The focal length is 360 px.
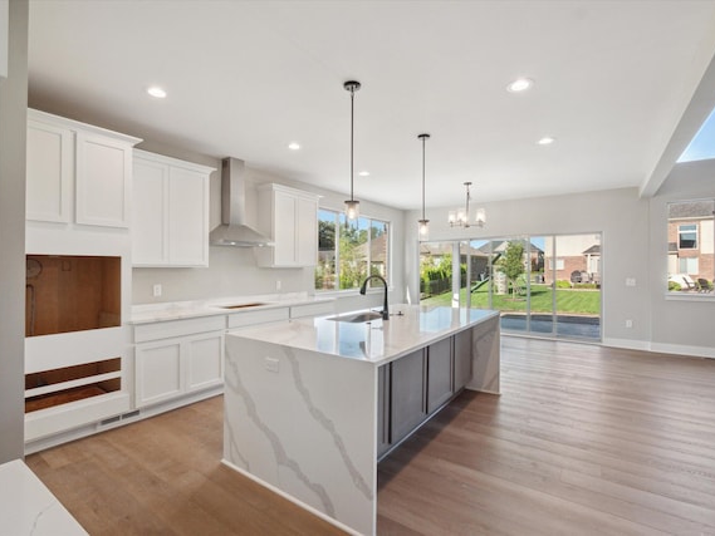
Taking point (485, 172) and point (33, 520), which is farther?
point (485, 172)

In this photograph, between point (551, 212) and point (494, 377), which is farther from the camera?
point (551, 212)

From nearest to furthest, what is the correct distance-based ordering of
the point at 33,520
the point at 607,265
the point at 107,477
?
the point at 33,520, the point at 107,477, the point at 607,265

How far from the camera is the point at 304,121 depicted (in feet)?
10.9

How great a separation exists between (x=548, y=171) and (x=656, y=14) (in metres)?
3.17

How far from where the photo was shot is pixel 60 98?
2960 mm

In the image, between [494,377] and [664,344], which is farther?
[664,344]

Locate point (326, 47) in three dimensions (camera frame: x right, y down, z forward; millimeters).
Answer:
(-189, -1355, 2228)

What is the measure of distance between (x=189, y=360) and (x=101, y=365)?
27.0 inches

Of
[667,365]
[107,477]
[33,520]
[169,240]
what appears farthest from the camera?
[667,365]

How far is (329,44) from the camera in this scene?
7.22 ft

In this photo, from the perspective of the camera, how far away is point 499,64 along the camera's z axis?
236 cm

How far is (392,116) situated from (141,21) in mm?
1889

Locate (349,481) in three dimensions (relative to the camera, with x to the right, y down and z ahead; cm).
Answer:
(-4, 109, 185)

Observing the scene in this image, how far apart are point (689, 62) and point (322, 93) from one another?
97.0 inches

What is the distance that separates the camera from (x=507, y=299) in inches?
274

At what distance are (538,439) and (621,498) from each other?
72 cm

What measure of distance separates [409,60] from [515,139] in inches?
74.6

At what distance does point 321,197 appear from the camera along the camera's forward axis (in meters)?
5.55

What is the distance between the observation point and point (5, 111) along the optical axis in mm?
1601

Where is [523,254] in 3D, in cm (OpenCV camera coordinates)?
(315, -26, 675)

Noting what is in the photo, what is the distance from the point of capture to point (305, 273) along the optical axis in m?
5.71

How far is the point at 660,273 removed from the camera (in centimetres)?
543
